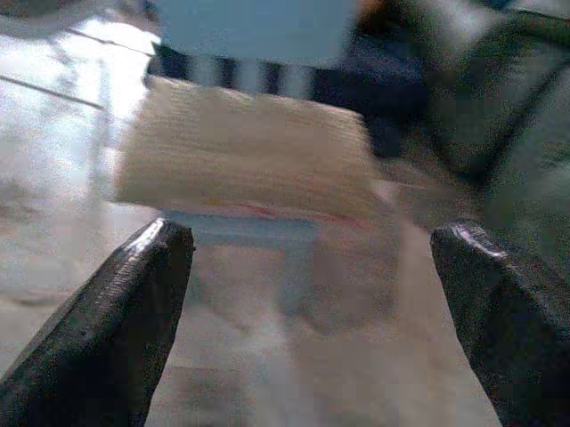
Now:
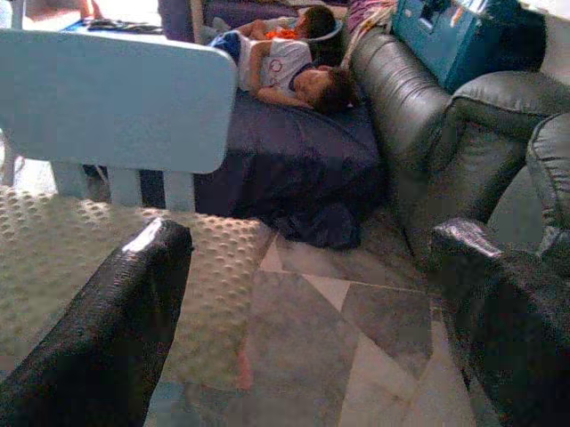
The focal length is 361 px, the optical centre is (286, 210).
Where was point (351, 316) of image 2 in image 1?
[397, 210]
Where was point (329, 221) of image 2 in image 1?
[374, 133]
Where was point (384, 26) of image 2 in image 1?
out of view
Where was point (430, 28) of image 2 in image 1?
out of view
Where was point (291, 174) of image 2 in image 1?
[345, 88]
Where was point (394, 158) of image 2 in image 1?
[439, 74]
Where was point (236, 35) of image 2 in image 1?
out of view
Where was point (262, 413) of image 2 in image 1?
[335, 278]
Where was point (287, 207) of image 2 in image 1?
hidden
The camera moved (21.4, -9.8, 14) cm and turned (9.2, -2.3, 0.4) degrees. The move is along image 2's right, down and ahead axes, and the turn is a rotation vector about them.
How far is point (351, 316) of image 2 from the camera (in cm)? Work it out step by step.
Same point in image 1: (397, 210)
Lens distortion: small
With the camera's turn undone = (397, 210) rotated by (-9.2, 2.3, -0.4) degrees = (415, 268)
Shift in x = 415 - 351 = 64 px
Pixels from centre = 415 - 286 = 129 px
Depth = (focal length × move right - pixels from centre × move ahead) / shift = (361 × 21.4 - 129 × 14) / 64 = (7725.4 - 1806) / 64 = 5919.4 / 64 = 92.5 cm
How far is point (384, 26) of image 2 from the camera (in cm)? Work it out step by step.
Same point in image 1: out of view, so can't triangulate
Depth ≈ 128.6 cm
